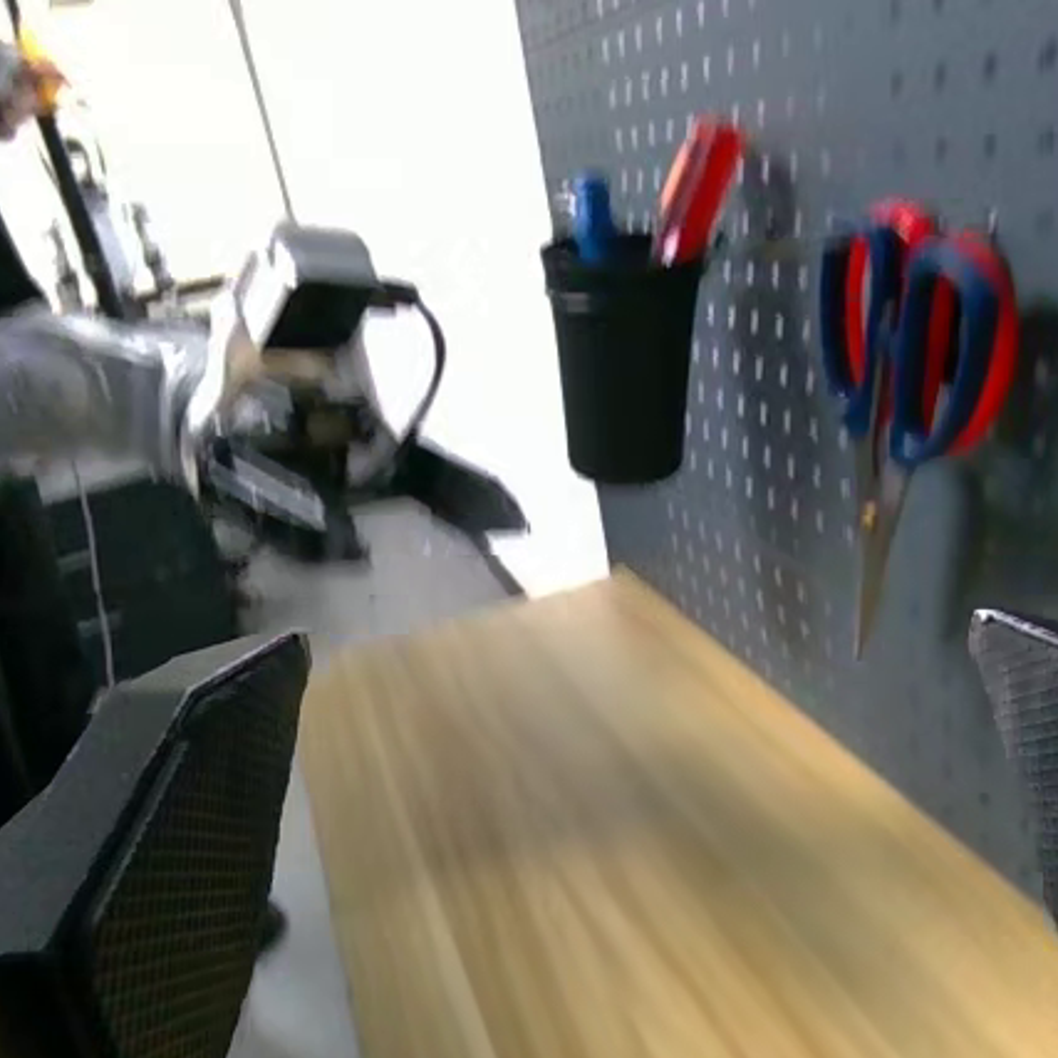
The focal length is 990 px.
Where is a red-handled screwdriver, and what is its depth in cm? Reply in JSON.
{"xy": [707, 159], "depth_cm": 43.4}
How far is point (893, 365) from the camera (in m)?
0.334
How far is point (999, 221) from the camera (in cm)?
32.0
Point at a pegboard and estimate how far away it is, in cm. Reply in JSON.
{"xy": [955, 105], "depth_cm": 33.0}
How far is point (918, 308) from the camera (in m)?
0.315
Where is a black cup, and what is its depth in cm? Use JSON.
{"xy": [620, 390], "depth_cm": 46.6}
